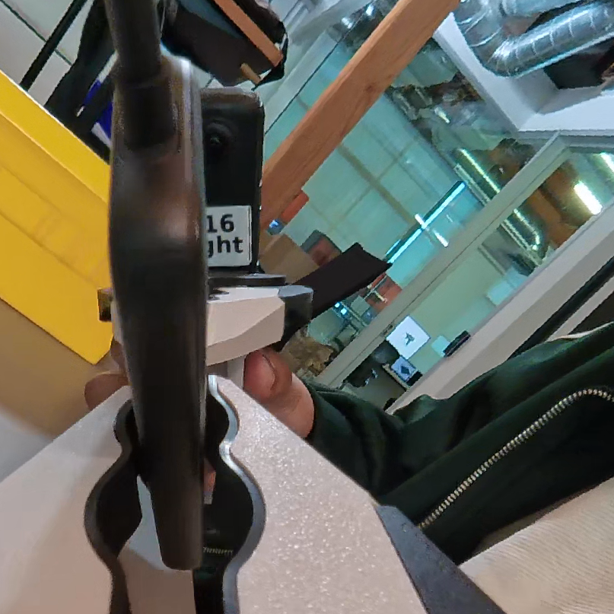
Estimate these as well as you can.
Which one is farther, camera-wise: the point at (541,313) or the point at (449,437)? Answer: the point at (541,313)
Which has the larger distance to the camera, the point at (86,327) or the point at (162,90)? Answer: the point at (86,327)
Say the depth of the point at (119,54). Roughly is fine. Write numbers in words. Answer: eight centimetres
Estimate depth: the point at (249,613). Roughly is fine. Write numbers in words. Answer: seven centimetres
